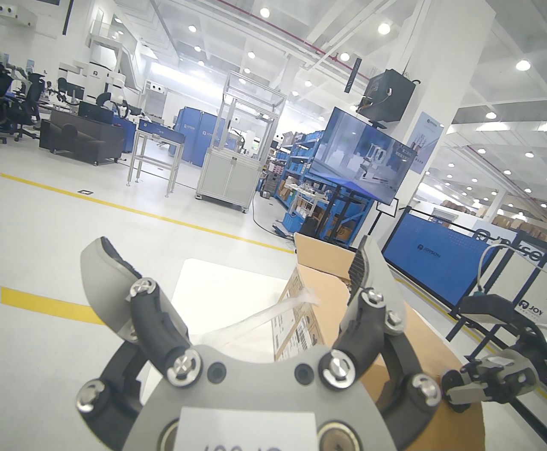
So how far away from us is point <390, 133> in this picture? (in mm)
Approximately 3535 millimetres.
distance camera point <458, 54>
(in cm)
Approximately 293.6 centimetres.
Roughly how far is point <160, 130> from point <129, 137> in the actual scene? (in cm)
Approximately 244.9 centimetres.
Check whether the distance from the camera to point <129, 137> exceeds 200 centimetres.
Yep.
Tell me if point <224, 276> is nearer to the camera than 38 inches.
Yep.
